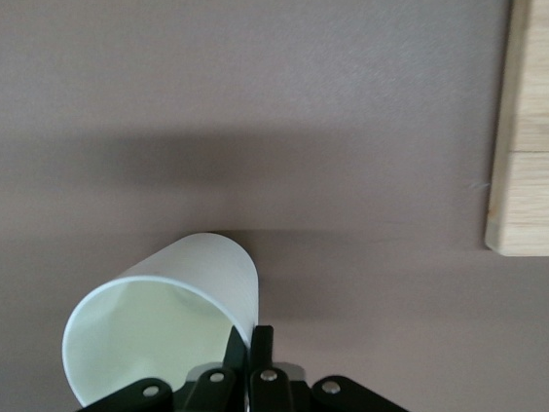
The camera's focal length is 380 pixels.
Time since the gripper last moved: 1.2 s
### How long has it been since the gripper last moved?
It has been 1.2 seconds since the gripper last moved.

### Which would the camera see as farther away: pixel (141, 202) or pixel (155, 275)?
pixel (141, 202)

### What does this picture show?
A white cup with its open end towards the camera sits at a black gripper's fingers over a plain greyish surface, with part of a pale wooden object at the right.

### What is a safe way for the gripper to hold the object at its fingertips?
Pinch its wall gently

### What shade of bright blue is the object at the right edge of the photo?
It isn't blue; it is a pale, natural wood colour.

